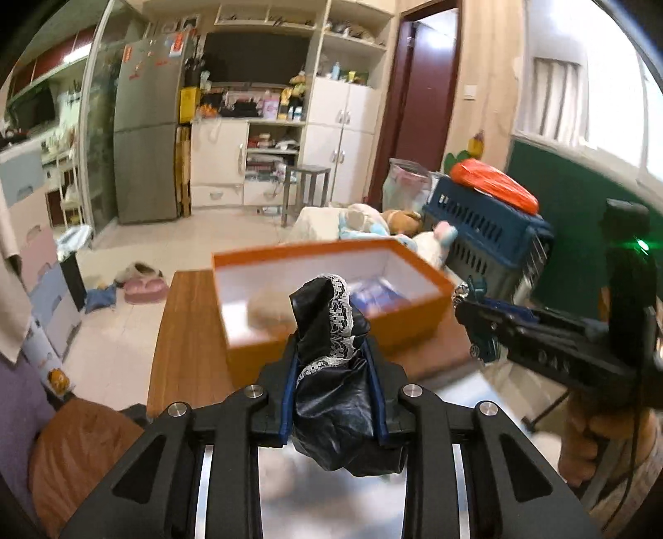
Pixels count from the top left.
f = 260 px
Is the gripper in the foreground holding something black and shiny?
Yes, it is.
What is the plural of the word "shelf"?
The plural of "shelf" is "shelves".
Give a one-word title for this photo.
Gripping
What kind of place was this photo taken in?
It was taken inside a home, in a living area with cabinets and a fridge in the background.
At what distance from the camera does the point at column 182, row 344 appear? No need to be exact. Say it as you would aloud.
twenty-two centimetres
